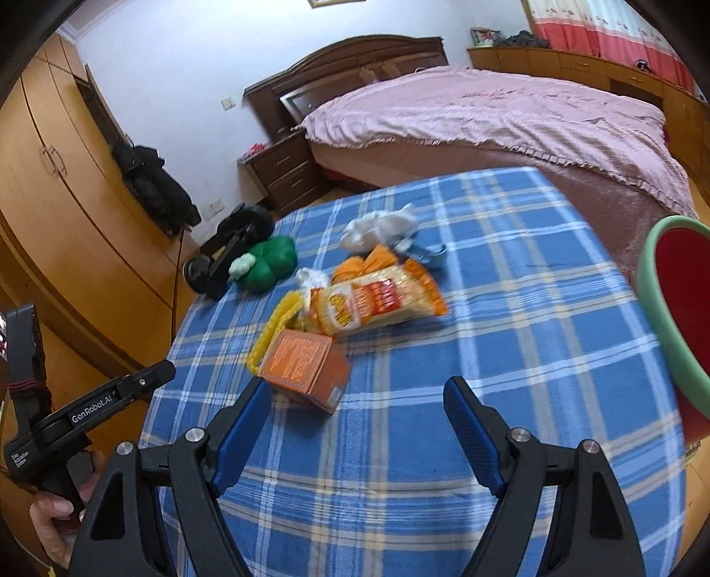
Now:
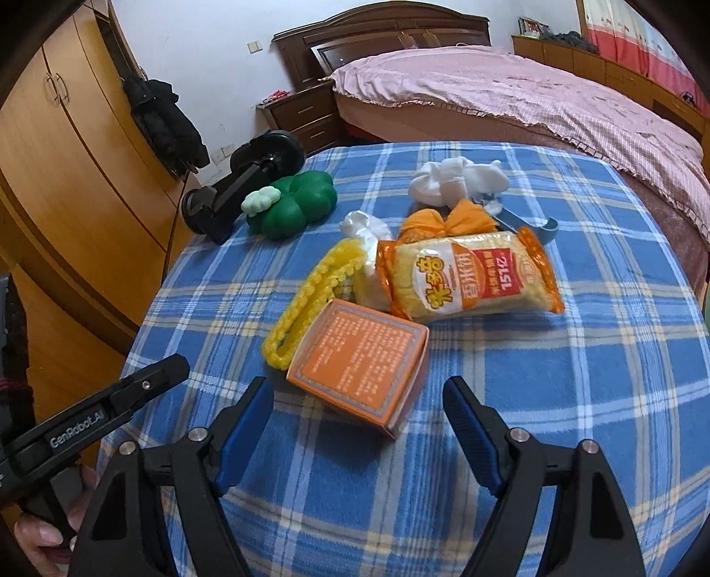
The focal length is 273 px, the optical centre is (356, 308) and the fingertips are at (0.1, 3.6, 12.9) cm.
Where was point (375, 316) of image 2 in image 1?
[304, 335]
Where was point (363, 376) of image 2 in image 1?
[295, 368]
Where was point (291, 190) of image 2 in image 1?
[264, 254]
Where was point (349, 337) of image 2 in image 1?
[289, 349]
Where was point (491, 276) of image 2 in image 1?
[378, 300]
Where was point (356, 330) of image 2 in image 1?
[293, 344]
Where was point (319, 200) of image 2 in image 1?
[283, 261]
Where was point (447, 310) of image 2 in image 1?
[351, 326]
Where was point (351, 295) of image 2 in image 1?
[304, 326]
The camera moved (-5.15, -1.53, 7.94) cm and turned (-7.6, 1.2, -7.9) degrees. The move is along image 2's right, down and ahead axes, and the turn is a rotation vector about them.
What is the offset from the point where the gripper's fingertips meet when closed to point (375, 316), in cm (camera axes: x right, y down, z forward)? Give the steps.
In image 1: (304, 335)
Lens distortion: small
With the camera's turn undone = (304, 335) rotated by (7.6, -1.2, 7.9) degrees = (297, 291)
Shift in x = 297 - 375 = -78 px
Pixels from centre = 297 - 356 = -59 px
Depth = (focal length × move right - pixels from centre × move ahead) / shift = (273 × (-5.15) - (-59) × 7.94) / (-78) = (-1405.95 - (-468.46)) / (-78) = -937.49 / (-78) = 12.0 cm
Right of the camera = (x - centre x) × depth / focal length = (375 - 356) × 12.0 / 273 = 0.8 cm
Down from the camera = (y - centre y) × depth / focal length = (316 - 308) × 12.0 / 273 = 0.4 cm
From the fingertips = (right, down, depth) - fingertips = (0.8, 0.4, 12.0) - (0.1, 3.6, 12.9) = (0.7, -3.2, -0.9) cm
Would closing now pinch that exact spot? no
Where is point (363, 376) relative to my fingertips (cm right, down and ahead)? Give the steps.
In image 1: (295, 368)
Lens distortion: small
With the camera's turn undone = (295, 368) rotated by (7.6, -1.2, 7.9) degrees = (285, 322)
Shift in x = 285 - 363 = -78 px
Pixels from centre = 285 - 356 = -71 px
Depth = (focal length × move right - pixels from centre × move ahead) / shift = (273 × (-5.15) - (-71) × 7.94) / (-78) = (-1405.95 - (-563.74)) / (-78) = -842.21 / (-78) = 10.8 cm
Right of the camera = (x - centre x) × depth / focal length = (363 - 356) × 10.8 / 273 = 0.3 cm
Down from the camera = (y - centre y) × depth / focal length = (376 - 308) × 10.8 / 273 = 2.7 cm
From the fingertips = (right, down, depth) - fingertips = (0.3, 2.7, 10.8) - (0.1, 3.6, 12.9) = (0.2, -0.9, -2.1) cm
Would closing now pinch that exact spot? maybe
